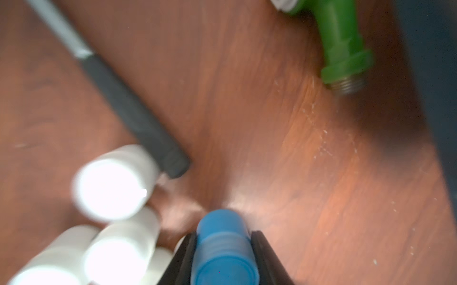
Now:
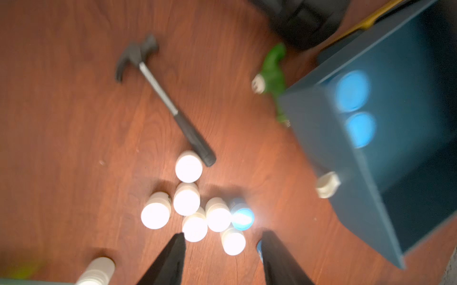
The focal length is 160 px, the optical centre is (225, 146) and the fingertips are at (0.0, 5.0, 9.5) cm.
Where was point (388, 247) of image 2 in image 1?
out of view
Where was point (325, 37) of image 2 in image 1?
out of view
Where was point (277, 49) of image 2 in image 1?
out of view
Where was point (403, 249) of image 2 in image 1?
out of view
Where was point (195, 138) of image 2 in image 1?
[138, 119]
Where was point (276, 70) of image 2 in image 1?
out of view
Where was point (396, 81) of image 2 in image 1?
out of view
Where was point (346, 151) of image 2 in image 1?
out of view
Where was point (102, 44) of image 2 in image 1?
out of view
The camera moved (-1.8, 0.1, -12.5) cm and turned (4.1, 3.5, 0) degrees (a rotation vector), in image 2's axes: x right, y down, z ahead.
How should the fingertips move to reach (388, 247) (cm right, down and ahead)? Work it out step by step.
Match in image 1: out of view, so can't triangulate
Depth by eye ≈ 15.5 cm
Right of the camera ≈ 15.9 cm
Down from the camera ≈ 9.1 cm
From the fingertips = (right, down, depth) − fingertips = (15.9, 9.1, 15.5) − (0.0, 5.0, 9.5) = (15.9, 4.1, 6.0) cm
Between the fingers? no
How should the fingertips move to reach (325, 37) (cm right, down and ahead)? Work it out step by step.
Match in image 1: out of view, so can't triangulate
Depth by eye ≈ 19.8 cm
Right of the camera ≈ 12.4 cm
Down from the camera ≈ -12.7 cm
From the fingertips = (right, down, depth) − fingertips = (12.4, -12.7, 19.8) − (0.0, 5.0, 9.5) = (12.4, -17.7, 10.3) cm
Between the fingers? no
